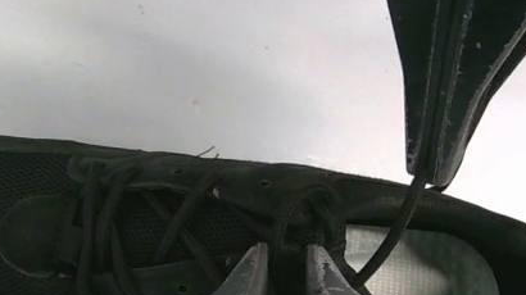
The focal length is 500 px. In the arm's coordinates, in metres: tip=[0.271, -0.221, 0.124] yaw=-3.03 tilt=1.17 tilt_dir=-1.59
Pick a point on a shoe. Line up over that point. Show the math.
Shoe: pixel (12, 237)
Going straight down, the gripper lands at: (274, 268)
Offset right in the image ≈ -0.084 m
Offset up in the image ≈ 0.011 m
Image right, in the arm's axes = (cos(yaw), sin(yaw)) = (cos(-3.03), sin(-3.03)) = (-0.994, -0.111)
Image up, in the arm's axes = (-sin(yaw), cos(yaw)) = (0.111, -0.994)
Move = offset right · image right + offset up · image up = -0.084 · (-0.994, -0.111) + 0.011 · (0.111, -0.994) = (0.085, -0.002) m
Target = tip + move = (0.271, -0.221) + (0.085, -0.002) = (0.356, -0.223) m
Distance to move = √(0.085² + (-0.002)²) = 0.085 m
Lined up before moving (within 0.02 m)? 0.085 ≥ 0.02, so no
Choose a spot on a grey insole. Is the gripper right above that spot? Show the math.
Grey insole: pixel (434, 281)
Going straight down, the gripper lands at: (274, 268)
Offset right in the image ≈ 0.090 m
Offset up in the image ≈ 0.004 m
Image right, in the arm's axes = (cos(yaw), sin(yaw)) = (cos(-3.03), sin(-3.03)) = (-0.994, -0.111)
Image up, in the arm's axes = (-sin(yaw), cos(yaw)) = (0.111, -0.994)
Move = offset right · image right + offset up · image up = 0.090 · (-0.994, -0.111) + 0.004 · (0.111, -0.994) = (-0.089, -0.014) m
Target = tip + move = (0.271, -0.221) + (-0.089, -0.014) = (0.182, -0.235) m
Distance to move = √((-0.089)² + (-0.014)²) = 0.090 m
Lined up (within 0.02 m)? 0.090 ≥ 0.02, so no
